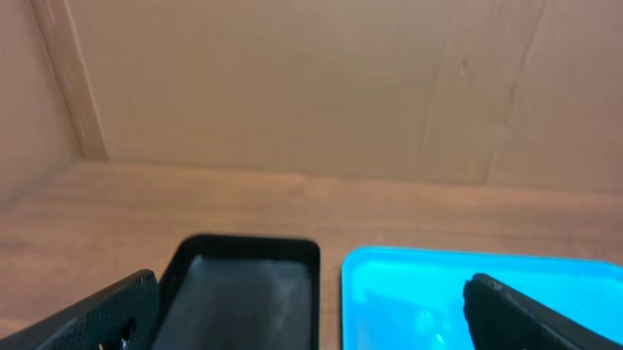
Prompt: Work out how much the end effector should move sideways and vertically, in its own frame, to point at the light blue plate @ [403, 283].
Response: 4.8 inches right / 9.6 inches down.

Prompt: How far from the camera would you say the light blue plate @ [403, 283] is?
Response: About 16.7 inches.

